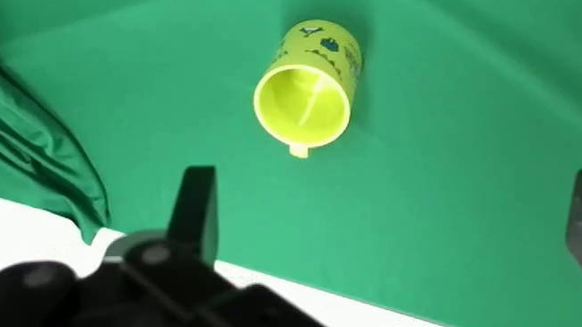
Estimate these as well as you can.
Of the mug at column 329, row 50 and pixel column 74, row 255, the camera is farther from pixel column 74, row 255.
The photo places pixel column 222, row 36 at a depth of 26 inches.
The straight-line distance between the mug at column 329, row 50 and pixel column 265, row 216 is 11 inches.
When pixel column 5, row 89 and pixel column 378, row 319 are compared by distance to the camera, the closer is pixel column 5, row 89.
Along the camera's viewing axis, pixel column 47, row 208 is 33 inches out.
